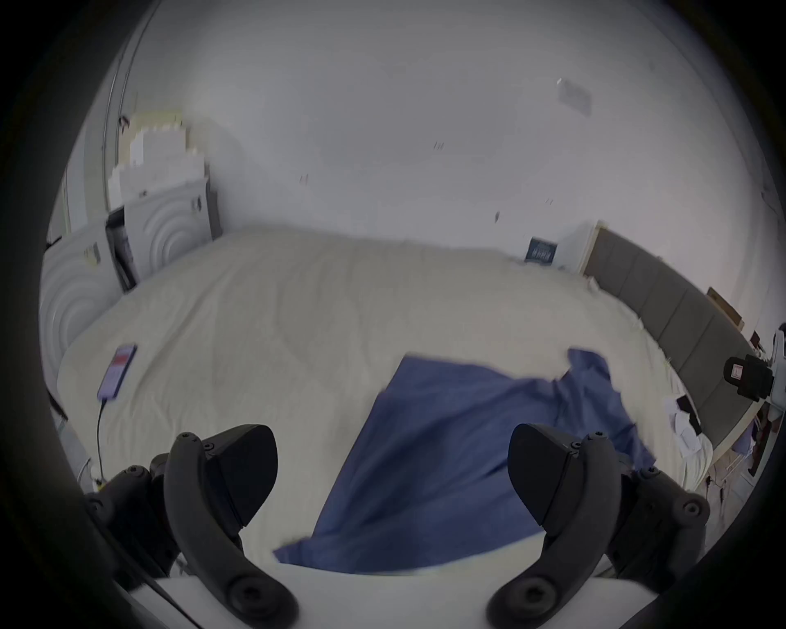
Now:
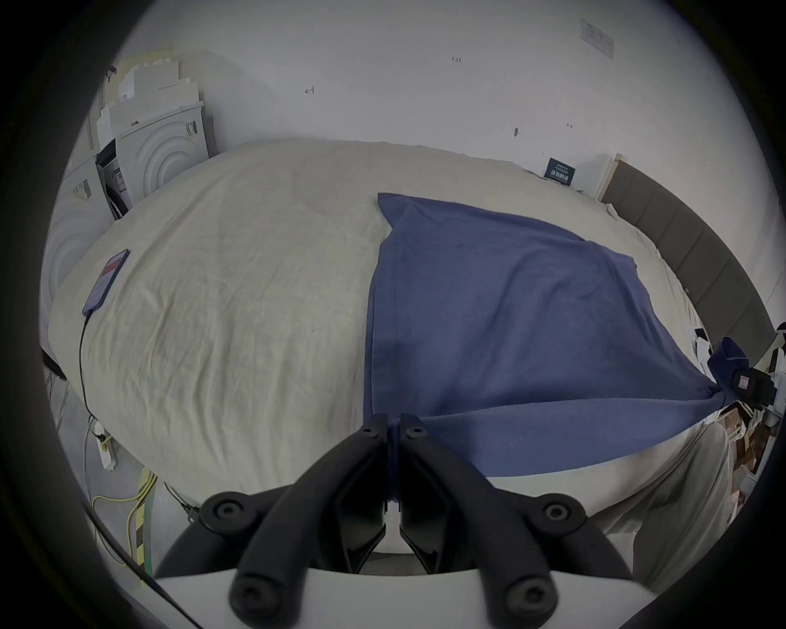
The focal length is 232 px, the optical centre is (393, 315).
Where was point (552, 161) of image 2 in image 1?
[533, 242]
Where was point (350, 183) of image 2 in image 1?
[325, 313]
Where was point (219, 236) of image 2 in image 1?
[213, 366]
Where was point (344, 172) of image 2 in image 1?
[323, 295]
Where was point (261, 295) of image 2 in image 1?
hidden
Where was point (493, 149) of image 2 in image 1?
[474, 238]
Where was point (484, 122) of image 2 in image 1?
[466, 212]
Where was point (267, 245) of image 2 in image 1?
[252, 388]
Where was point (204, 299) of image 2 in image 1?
[205, 432]
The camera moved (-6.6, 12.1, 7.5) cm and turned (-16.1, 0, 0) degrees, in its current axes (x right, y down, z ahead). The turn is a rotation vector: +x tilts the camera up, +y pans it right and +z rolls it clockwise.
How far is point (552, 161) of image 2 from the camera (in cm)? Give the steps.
Match in image 1: (533, 242)
Lens distortion: too large to triangulate
Depth by eye ≈ 83.3 cm
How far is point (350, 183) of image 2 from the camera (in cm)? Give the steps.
Match in image 1: (325, 313)
Lens distortion: too large to triangulate
Depth by eye ≈ 41.7 cm
